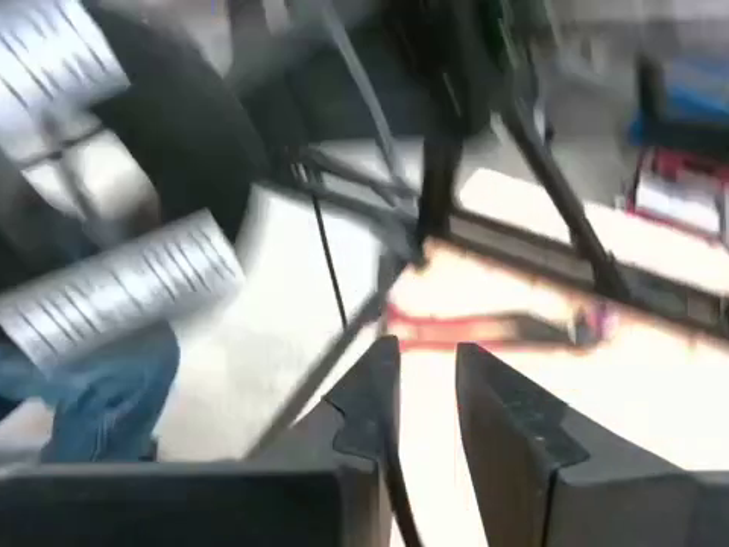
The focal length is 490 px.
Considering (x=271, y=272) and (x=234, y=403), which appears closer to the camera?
(x=234, y=403)

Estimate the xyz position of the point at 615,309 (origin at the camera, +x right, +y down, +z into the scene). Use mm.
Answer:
(276, 39, 527)

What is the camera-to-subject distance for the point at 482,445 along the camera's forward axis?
3.30 inches

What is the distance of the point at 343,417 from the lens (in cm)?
6.9

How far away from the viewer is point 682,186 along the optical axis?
1850 mm

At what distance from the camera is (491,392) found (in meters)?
0.078

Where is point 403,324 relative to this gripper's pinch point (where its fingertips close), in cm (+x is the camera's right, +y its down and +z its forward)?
(2.5, 3.3, 39.6)

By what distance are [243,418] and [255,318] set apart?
0.344 m

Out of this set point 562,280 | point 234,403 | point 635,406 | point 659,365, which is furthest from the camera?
point 234,403

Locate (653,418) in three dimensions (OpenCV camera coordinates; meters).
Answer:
(0.264, 0.132, 0.434)

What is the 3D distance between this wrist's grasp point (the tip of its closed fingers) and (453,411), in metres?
0.350

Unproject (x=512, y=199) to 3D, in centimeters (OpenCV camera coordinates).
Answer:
(20.4, -10.1, 66.8)

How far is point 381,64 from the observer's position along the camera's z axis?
119 millimetres

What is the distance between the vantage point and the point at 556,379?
46.4 cm

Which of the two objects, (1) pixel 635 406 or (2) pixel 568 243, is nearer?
(1) pixel 635 406

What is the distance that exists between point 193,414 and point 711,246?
3.824 ft

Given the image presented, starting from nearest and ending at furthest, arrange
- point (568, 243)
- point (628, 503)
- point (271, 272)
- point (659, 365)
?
point (628, 503), point (659, 365), point (568, 243), point (271, 272)

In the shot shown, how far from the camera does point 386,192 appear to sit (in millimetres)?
657

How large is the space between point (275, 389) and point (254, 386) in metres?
0.058

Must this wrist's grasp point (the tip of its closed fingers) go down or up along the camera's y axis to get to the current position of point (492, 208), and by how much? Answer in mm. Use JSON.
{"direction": "up", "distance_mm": 105}

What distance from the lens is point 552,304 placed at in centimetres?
53.3

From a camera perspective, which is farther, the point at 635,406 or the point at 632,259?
the point at 632,259

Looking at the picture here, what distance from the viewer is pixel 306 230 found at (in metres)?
1.824

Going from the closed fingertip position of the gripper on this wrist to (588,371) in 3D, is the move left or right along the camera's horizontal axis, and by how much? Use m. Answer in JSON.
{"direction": "right", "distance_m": 0.204}

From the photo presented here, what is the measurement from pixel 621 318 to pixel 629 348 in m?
0.041

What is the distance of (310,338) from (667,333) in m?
1.065

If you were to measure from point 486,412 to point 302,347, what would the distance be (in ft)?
4.504
